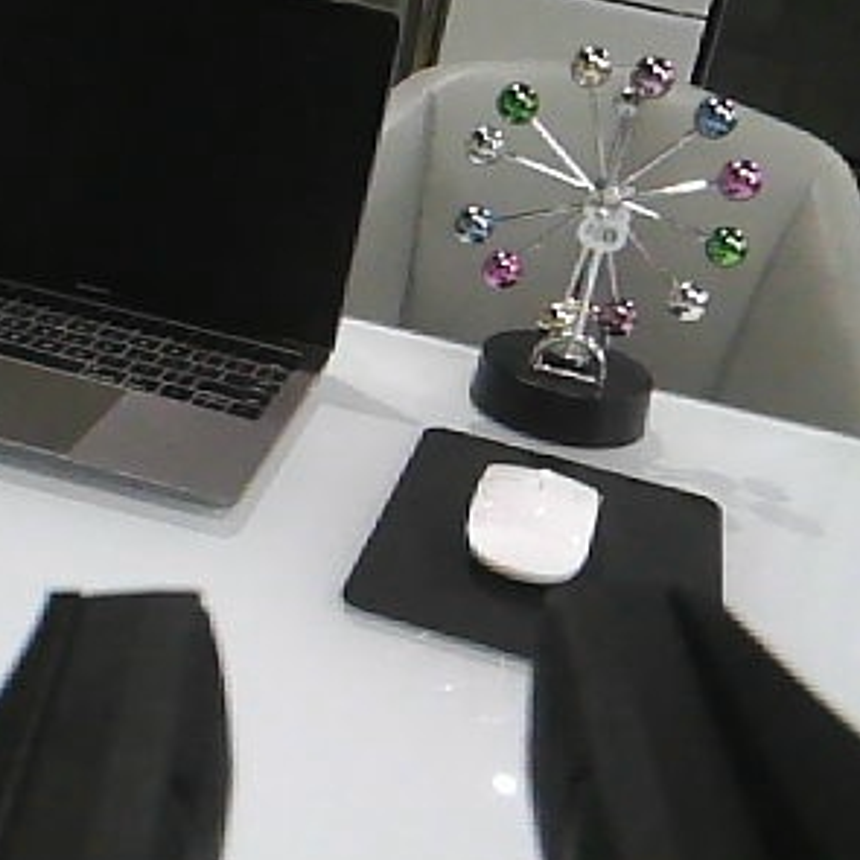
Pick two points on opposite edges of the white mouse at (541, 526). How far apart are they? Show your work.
True size ≈ 5.5 cm
Opposite edges: (472, 509), (590, 539)
Size in pixels = sqrt((590 - 472)^2 + (539 - 509)^2) = 122 px
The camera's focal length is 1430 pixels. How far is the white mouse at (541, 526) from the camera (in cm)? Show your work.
Distance from the camera = focal length * true size / size in pixels = 1430 * 5.5 / 122 = 64.5 cm
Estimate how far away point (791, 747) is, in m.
0.09
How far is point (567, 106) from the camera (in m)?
1.11
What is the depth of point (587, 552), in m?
0.69
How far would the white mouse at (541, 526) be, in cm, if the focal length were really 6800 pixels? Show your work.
Distance from the camera = focal length * true size / size in pixels = 6800 * 5.5 / 122 = 306.6 cm
